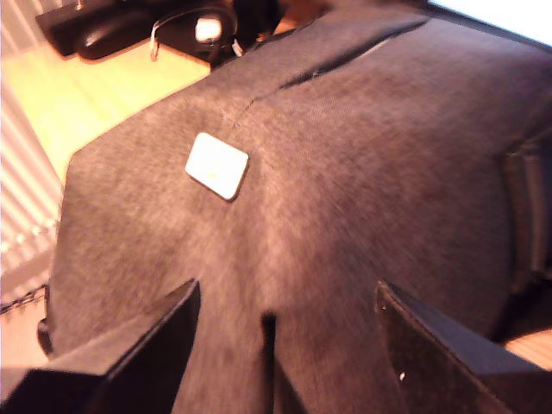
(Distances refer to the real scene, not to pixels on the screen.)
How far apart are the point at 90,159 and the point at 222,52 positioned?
1.474ft

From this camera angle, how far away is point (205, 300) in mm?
215

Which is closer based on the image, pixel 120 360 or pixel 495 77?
pixel 120 360

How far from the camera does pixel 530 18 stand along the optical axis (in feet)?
1.389

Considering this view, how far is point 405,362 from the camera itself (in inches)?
4.28

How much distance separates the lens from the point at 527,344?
0.326 m

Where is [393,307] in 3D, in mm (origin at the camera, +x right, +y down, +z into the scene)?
(33, 29, 114)

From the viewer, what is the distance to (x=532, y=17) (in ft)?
1.380

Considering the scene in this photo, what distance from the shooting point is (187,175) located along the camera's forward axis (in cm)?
25.2

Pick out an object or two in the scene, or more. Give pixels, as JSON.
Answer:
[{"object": "backpack", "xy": [346, 172]}]

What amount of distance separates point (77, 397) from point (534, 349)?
1.189ft

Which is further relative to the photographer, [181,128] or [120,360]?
[181,128]

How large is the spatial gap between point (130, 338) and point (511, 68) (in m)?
0.339

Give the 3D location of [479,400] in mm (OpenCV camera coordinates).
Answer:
(39, 37, 77)

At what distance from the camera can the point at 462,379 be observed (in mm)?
82

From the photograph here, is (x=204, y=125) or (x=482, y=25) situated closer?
(x=204, y=125)

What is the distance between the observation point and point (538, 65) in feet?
1.046

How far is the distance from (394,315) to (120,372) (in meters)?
0.074
